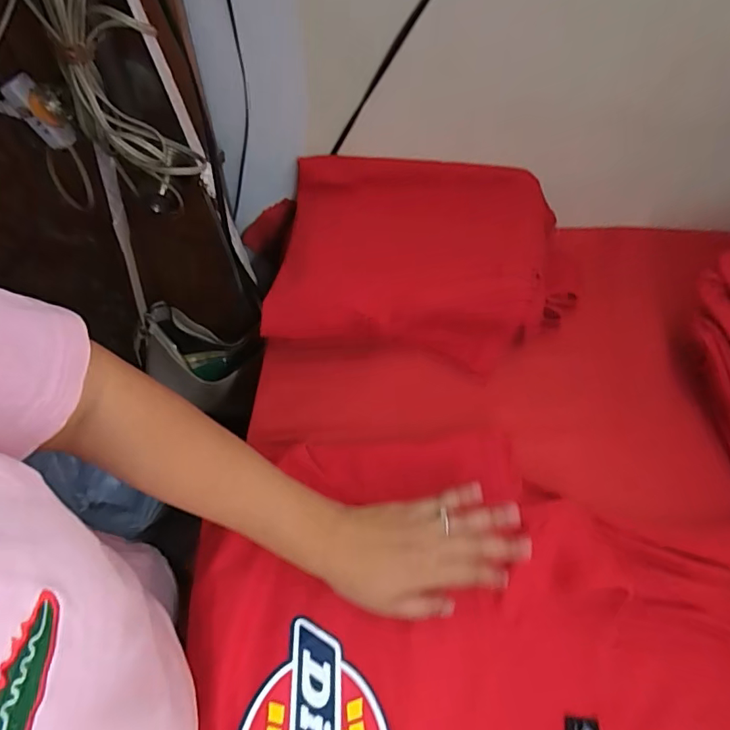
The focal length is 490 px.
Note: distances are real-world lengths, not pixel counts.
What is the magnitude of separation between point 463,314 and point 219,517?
1.188 feet

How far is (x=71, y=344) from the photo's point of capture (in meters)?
0.307

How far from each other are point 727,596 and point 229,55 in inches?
36.56

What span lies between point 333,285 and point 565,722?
0.490 meters

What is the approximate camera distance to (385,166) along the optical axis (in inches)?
26.95

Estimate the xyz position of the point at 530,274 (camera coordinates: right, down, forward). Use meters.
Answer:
(0.210, -0.115, 0.619)

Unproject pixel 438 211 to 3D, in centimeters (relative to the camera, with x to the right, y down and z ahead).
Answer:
(9.8, -20.6, 65.3)

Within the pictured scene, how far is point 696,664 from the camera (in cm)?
43.1

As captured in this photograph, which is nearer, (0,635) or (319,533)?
(0,635)

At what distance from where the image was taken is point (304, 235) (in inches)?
24.96

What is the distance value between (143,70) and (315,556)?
20.80 inches

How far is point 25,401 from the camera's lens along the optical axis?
276mm

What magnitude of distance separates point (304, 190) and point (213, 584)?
19.96 inches

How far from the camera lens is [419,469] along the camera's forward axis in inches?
20.45

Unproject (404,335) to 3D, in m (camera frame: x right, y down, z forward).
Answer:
(0.050, -0.038, 0.614)

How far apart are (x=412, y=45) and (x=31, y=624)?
0.636 metres

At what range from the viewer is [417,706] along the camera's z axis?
16.73 inches

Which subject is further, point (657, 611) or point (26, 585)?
point (657, 611)

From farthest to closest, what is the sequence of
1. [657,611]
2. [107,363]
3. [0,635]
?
[657,611], [107,363], [0,635]

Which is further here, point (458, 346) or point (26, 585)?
point (458, 346)

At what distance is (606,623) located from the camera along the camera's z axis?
444mm

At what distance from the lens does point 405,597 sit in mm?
414

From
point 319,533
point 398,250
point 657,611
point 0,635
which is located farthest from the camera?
point 398,250
